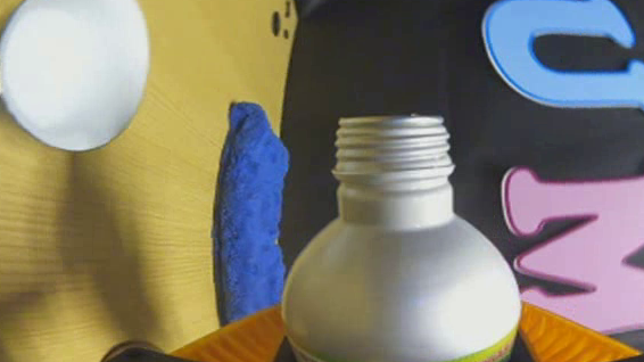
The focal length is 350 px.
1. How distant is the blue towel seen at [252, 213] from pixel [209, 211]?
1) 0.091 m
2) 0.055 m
2) 0.055 m
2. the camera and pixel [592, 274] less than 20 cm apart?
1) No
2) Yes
1) No
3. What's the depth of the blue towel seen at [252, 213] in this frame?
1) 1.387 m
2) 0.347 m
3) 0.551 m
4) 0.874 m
2) 0.347 m
